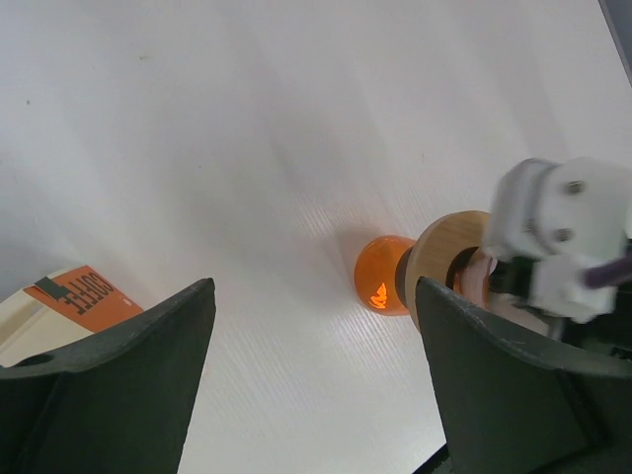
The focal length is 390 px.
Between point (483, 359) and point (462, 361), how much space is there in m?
0.01

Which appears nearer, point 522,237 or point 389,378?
point 522,237

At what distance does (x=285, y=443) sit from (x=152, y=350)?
34.9 cm

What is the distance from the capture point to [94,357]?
0.07 metres

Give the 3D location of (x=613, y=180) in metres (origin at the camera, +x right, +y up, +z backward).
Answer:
(0.113, 0.023, -0.146)

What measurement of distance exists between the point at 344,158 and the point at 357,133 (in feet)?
0.11

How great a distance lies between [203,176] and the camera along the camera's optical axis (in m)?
0.38

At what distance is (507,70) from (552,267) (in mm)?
471

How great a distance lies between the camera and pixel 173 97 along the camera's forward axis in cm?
36.8

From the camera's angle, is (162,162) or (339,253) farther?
(339,253)

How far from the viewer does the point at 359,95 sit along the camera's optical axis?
438 millimetres

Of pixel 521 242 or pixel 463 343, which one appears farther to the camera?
pixel 521 242

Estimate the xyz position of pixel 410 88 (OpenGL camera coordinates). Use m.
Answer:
(0.109, 0.182, -0.461)

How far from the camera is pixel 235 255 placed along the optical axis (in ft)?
1.26

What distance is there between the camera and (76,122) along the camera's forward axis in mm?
339

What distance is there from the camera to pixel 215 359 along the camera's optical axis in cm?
37.2

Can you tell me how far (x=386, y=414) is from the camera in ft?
1.42

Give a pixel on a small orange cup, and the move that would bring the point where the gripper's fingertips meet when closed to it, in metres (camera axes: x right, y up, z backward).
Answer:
[382,286], offset (0.067, -0.030, -0.248)
